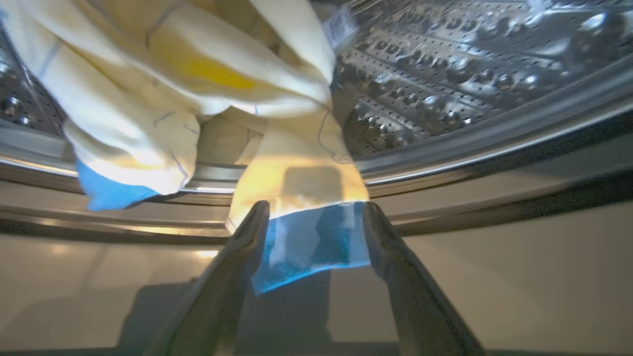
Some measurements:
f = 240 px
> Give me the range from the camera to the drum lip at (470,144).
around 12 cm
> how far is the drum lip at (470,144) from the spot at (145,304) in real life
around 18 cm
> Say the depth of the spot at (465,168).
around 12 cm
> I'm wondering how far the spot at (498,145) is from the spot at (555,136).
around 2 cm
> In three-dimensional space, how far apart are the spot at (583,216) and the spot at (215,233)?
around 17 cm
